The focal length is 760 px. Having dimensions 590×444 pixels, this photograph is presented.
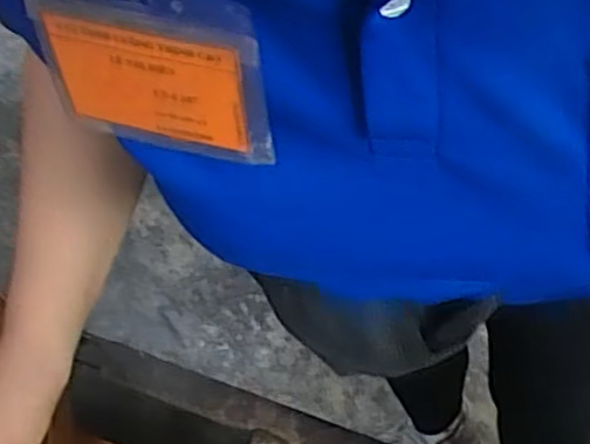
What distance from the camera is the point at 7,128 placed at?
1833mm

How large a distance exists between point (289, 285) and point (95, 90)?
0.894ft

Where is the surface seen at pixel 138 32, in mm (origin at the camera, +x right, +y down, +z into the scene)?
(-60, -73, 291)

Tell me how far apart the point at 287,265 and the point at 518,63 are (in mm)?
180

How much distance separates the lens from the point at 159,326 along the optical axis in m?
1.519

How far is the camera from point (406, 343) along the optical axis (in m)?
0.551

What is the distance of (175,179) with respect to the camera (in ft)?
1.191

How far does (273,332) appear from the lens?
1473mm

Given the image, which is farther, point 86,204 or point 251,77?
point 86,204

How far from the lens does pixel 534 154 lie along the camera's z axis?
280 mm

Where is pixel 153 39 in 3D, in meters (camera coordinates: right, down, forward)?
(-0.054, -0.070, 0.290)

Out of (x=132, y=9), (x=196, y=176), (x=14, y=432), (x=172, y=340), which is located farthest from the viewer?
(x=172, y=340)

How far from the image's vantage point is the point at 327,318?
55.4cm

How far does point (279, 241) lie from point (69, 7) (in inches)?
5.72

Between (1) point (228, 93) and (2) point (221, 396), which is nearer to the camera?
(1) point (228, 93)

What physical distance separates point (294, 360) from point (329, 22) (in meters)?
1.232

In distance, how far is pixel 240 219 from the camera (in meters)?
0.364

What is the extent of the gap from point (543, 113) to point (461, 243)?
0.270ft

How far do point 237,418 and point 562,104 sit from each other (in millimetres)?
487

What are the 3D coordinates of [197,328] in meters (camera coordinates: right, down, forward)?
(-0.193, 0.210, 1.513)

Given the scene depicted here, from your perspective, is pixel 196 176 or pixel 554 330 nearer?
pixel 196 176

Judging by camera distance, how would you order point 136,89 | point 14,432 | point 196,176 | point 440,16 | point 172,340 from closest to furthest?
point 440,16, point 136,89, point 196,176, point 14,432, point 172,340

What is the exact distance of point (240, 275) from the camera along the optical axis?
1.562 metres
